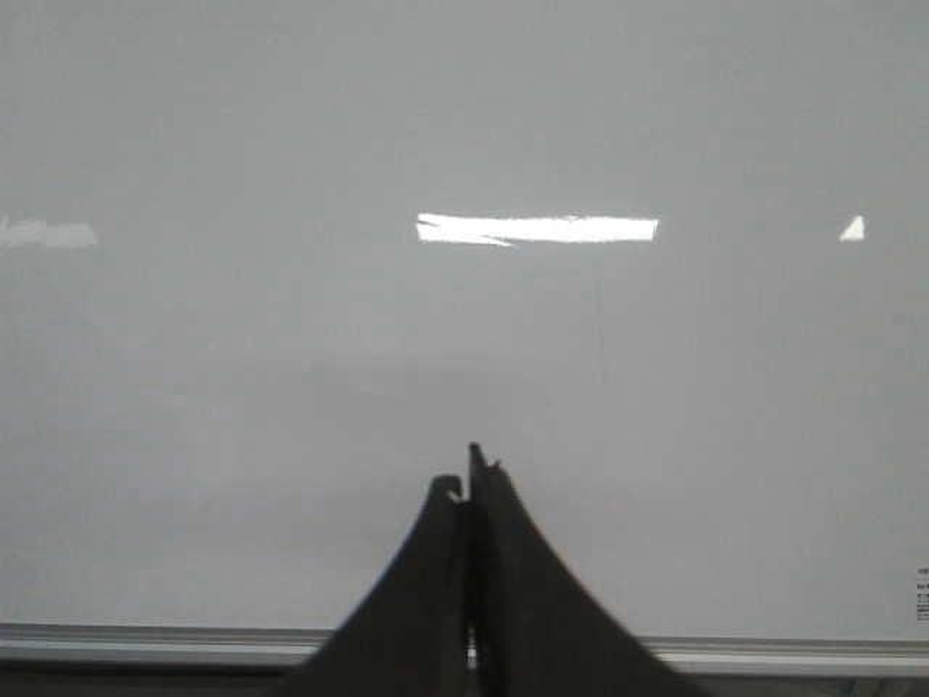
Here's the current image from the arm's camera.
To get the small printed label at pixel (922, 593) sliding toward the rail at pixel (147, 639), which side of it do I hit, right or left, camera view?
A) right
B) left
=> A
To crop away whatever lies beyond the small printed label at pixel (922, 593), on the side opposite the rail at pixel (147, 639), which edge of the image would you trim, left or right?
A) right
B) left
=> A
